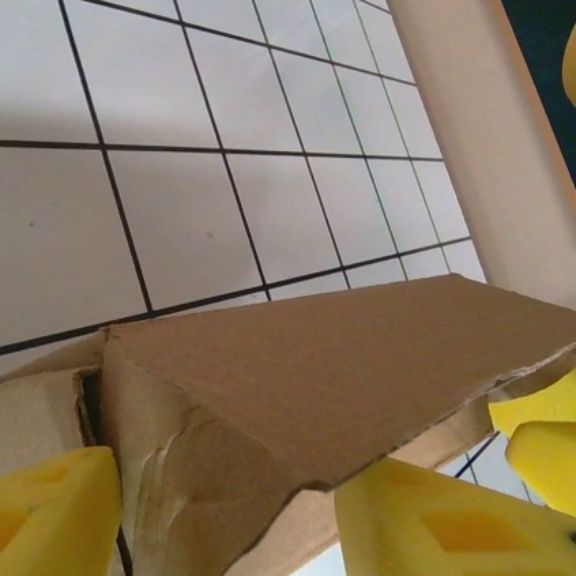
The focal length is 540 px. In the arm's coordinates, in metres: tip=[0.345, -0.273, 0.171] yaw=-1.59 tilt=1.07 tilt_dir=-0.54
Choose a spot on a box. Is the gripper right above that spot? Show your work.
Box: at (238, 413)
Going straight down, the gripper lands at: (222, 475)
Gap right in the picture: about -0.013 m, after correcting for the viewing angle (in raw pixels, the point is right of the landing spot)
Gap up in the picture: about 0.007 m
Picture right, in the arm's axes = (cos(yaw), sin(yaw)) = (cos(-1.59), sin(-1.59)) = (-0.019, -1.000)
Picture up, in the arm's axes = (-sin(yaw), cos(yaw)) = (1.000, -0.019)
Move = gap right * picture right + gap up * picture up = -0.013 * (-0.019, -1.000) + 0.007 * (1.000, -0.019) = (0.007, 0.013) m
Goal = tip + move = (0.345, -0.273) + (0.007, 0.013) = (0.352, -0.260) m
Distance to move = sqrt(0.007^2 + 0.013^2) = 0.015 m
Lined up (within 0.02 m)? 0.015 < 0.02, so yes
